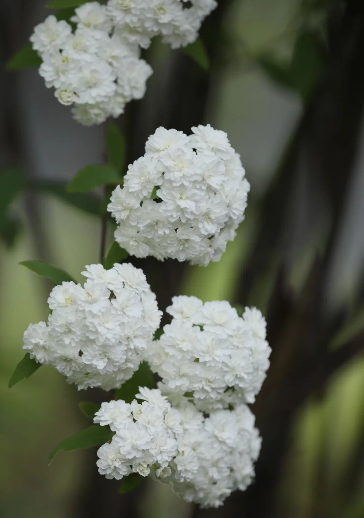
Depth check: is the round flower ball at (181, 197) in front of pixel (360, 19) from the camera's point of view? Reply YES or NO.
YES

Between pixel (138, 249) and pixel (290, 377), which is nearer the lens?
The closer one is pixel (138, 249).

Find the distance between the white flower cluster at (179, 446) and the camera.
That's 0.27 metres.

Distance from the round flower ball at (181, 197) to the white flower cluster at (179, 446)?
Just about 0.08 metres.

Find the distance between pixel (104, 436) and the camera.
It's roughly 0.26 metres from the lens.

